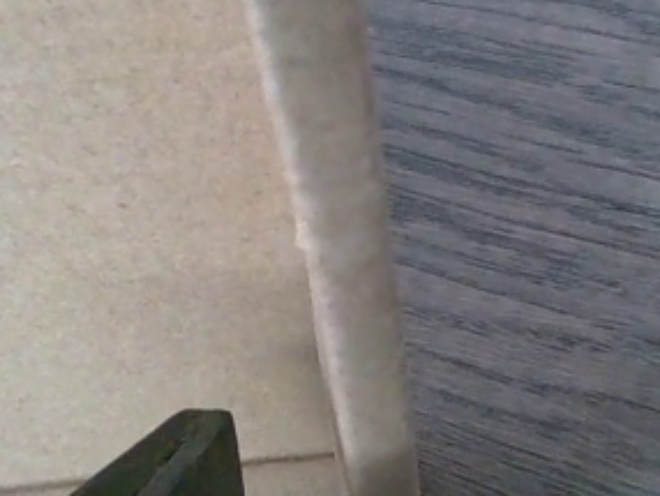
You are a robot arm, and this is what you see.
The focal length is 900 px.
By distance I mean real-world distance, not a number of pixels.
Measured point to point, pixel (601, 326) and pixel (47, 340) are 69 millimetres apart.
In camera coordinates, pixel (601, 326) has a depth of 121 millimetres.
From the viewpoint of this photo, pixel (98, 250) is 95 millimetres away.
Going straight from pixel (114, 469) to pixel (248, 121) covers 32 millimetres.
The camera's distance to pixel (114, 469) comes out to 83 millimetres.
